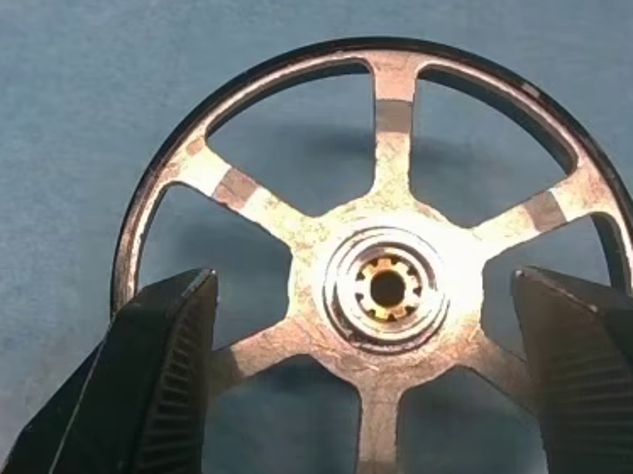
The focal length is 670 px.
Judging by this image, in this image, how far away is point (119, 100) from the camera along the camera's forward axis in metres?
0.156

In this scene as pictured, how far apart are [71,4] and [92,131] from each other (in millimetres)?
41

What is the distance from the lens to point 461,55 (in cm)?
11.2

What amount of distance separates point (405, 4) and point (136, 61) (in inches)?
2.85

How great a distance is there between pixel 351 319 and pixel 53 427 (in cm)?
4.8

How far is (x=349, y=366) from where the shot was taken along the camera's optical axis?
0.333 ft

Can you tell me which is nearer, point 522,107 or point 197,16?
point 522,107

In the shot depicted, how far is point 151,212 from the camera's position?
0.359 feet

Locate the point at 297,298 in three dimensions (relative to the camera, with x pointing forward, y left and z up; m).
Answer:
(0.103, 0.003, -0.009)

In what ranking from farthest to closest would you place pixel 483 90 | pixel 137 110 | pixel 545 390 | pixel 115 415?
pixel 137 110 > pixel 483 90 > pixel 545 390 > pixel 115 415

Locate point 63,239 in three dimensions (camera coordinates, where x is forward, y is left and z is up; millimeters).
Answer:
(139, 53, -1)

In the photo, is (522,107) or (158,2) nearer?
(522,107)

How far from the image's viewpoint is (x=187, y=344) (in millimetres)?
81

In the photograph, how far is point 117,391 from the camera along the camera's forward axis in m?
0.069

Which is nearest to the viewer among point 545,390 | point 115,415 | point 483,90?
point 115,415

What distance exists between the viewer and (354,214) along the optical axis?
104mm

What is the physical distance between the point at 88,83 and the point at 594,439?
5.19 inches

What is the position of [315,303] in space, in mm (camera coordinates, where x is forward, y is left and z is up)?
(102, 0, -10)

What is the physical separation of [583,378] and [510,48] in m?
0.113

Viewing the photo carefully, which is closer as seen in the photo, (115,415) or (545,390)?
(115,415)

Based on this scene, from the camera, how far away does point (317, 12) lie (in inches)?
6.82

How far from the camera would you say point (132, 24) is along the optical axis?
0.547 feet
